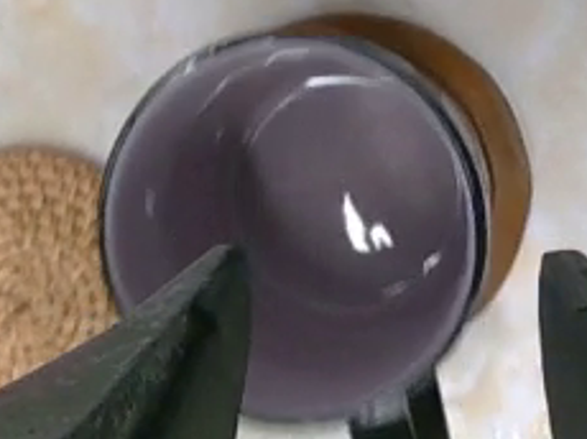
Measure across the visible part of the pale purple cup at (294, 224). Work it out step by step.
Real span ~ 8.7 cm
Endpoints: (264, 417), (323, 39)
Apparent span = sqrt((323 - 264)**2 + (417 - 39)**2) = 383 px
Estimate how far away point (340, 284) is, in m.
0.304
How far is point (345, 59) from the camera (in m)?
0.220
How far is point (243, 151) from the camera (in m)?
0.295
